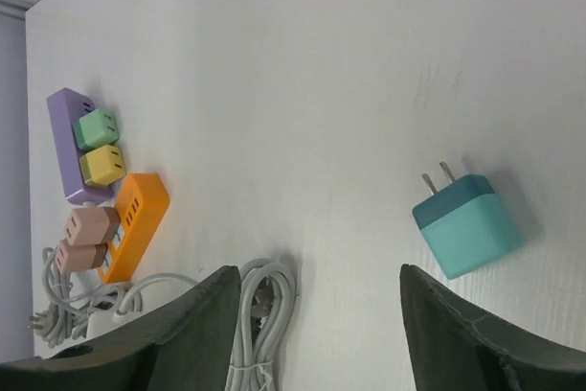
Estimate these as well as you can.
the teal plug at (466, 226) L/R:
Right
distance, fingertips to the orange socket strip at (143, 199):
13.8 inches
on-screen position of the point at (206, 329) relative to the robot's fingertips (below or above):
Below
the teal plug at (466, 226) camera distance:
8.4 inches
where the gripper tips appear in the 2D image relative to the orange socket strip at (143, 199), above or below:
Below
